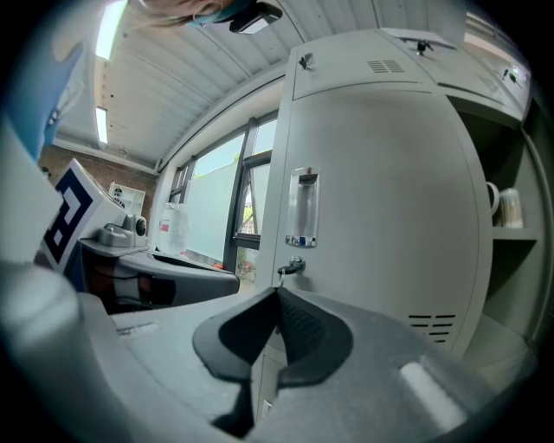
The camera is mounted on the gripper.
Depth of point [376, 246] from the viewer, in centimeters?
11.8
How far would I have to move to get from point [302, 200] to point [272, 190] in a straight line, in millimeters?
55
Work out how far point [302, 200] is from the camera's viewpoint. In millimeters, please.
172
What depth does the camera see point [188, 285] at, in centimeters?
8.1
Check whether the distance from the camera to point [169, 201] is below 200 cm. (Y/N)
N
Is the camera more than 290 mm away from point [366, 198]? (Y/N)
N
